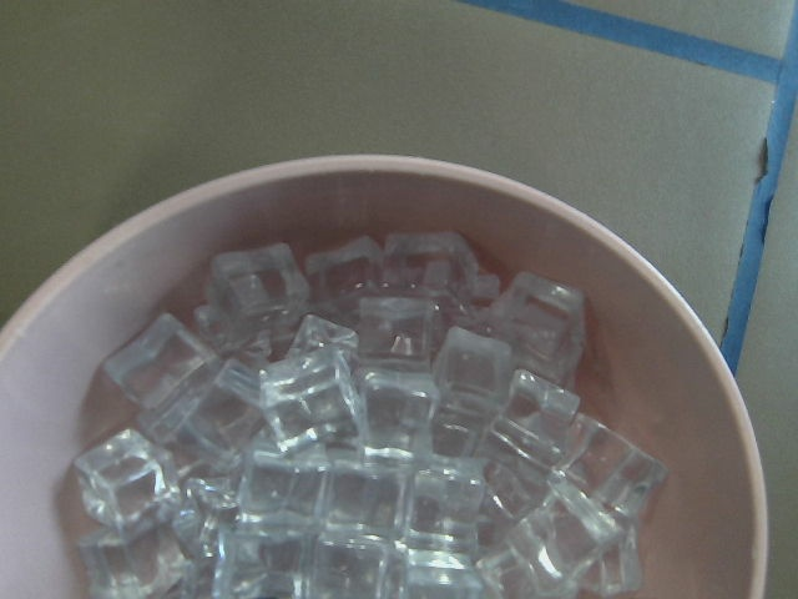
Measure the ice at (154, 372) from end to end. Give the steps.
Physical span ≈ 2.6 cm
Opposite edges: (127, 395), (196, 338)
Span in pixels = √((196 - 127)² + (395 - 338)²) = 89 px
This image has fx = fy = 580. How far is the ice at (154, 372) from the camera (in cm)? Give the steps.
Distance from the camera = focal length · physical span / span in pixels = 580 · 2.6 / 89 = 16.9 cm
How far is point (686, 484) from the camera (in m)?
0.168
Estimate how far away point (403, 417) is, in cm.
17.3
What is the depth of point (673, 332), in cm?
14.5
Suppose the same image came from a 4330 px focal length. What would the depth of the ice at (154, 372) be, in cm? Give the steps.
Distance from the camera = focal length · physical span / span in pixels = 4330 · 2.6 / 89 = 126.5 cm
